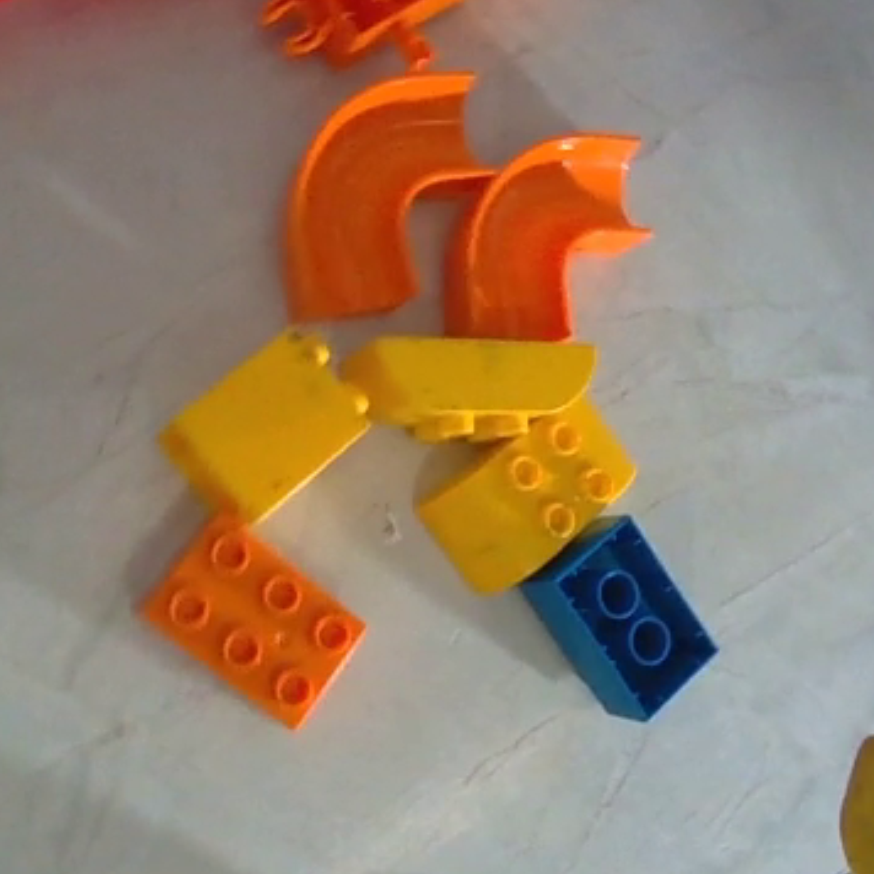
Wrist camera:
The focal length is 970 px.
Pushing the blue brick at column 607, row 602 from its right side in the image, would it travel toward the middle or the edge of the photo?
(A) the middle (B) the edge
A

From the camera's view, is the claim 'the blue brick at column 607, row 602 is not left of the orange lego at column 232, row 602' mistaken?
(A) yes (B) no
B

